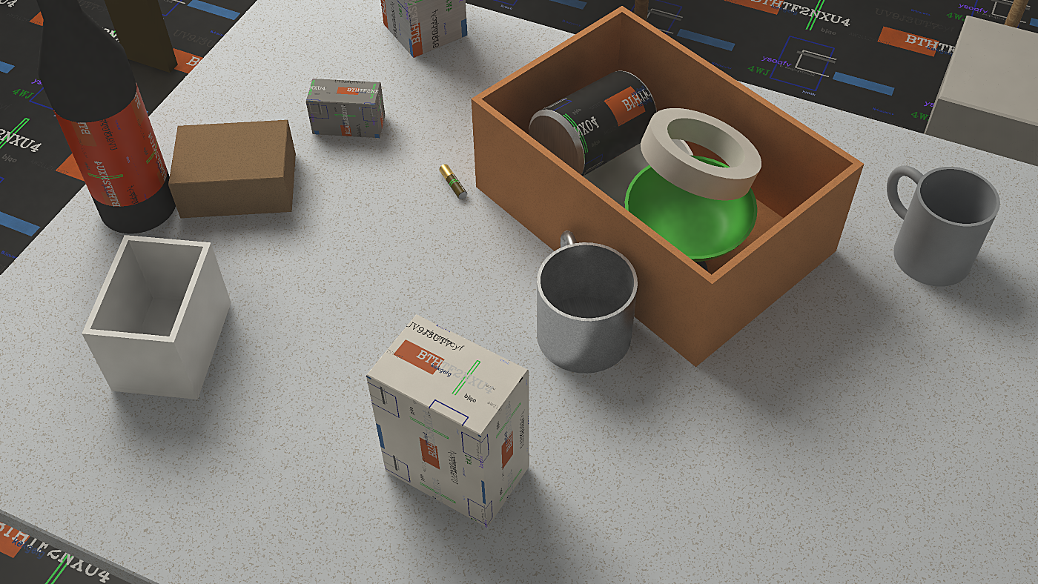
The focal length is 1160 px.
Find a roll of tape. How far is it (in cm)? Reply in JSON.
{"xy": [693, 169], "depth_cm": 100.9}
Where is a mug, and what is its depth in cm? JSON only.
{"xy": [585, 294], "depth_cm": 108.0}
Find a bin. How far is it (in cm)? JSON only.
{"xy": [153, 308], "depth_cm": 108.0}
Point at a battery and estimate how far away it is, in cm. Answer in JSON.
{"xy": [453, 181], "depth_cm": 116.6}
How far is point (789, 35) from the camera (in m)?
2.677
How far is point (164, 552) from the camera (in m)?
0.932
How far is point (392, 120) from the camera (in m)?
1.236
